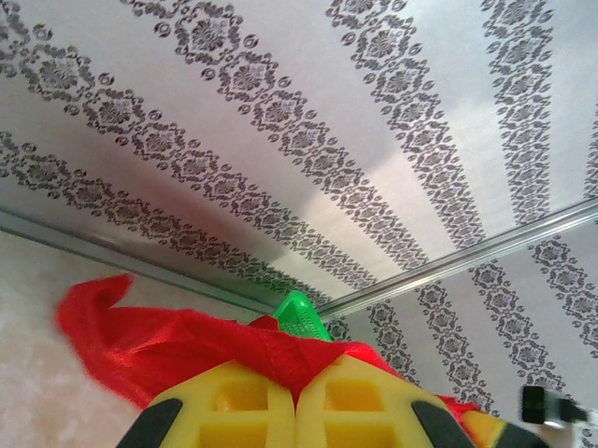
far object the point at x=494, y=210 vs the point at x=356, y=204 = point at x=494, y=210
farther of the point at x=91, y=63 and the point at x=61, y=357 = point at x=61, y=357
the point at x=291, y=415 depth value (m) = 0.061
depth reading for the point at x=339, y=16 (m) = 0.351
the point at x=73, y=88 depth from viewpoint (m) = 0.357
measured distance the point at x=91, y=63 to the point at x=73, y=88 (m) = 0.035
